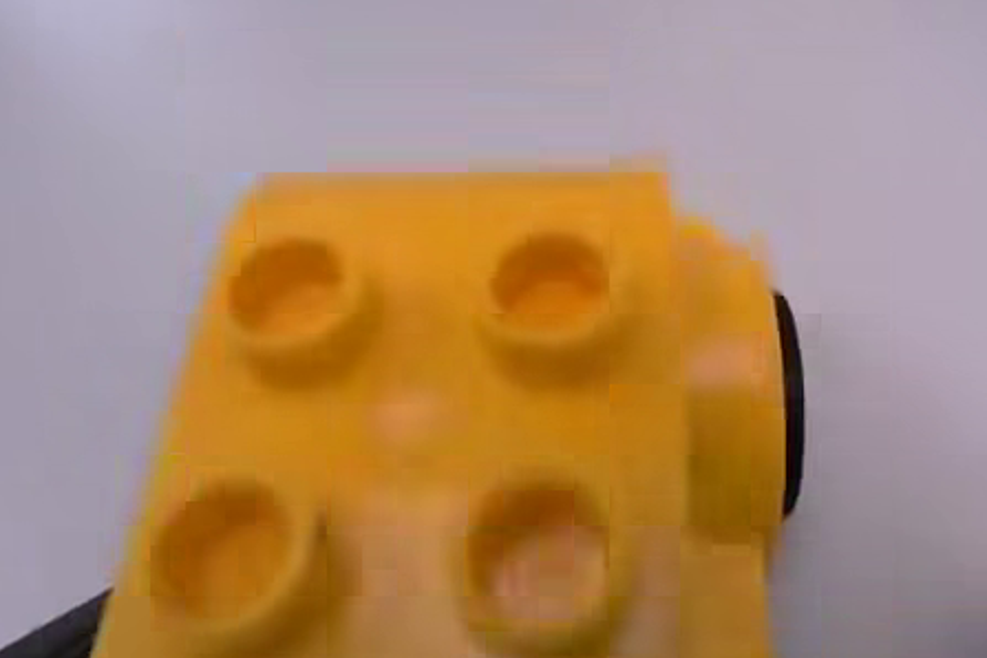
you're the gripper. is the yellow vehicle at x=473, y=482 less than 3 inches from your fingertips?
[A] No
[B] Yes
[B] Yes
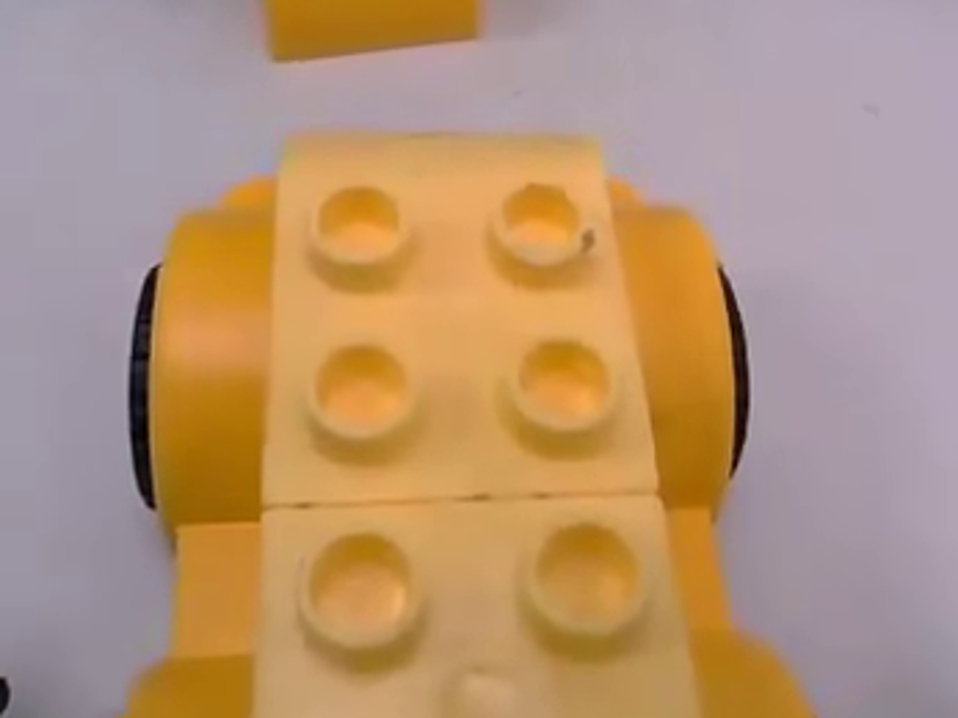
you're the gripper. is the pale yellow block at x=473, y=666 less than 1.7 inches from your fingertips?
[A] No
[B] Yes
[B] Yes
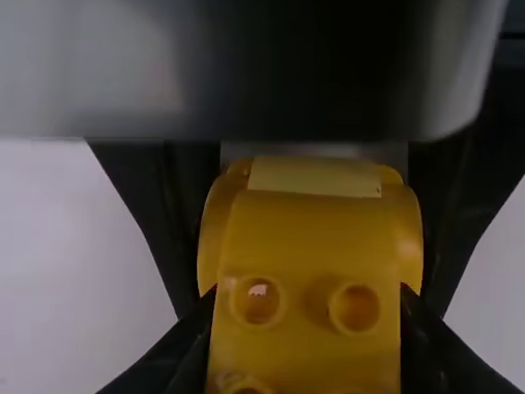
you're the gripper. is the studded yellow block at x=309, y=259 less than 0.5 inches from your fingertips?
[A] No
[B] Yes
[A] No
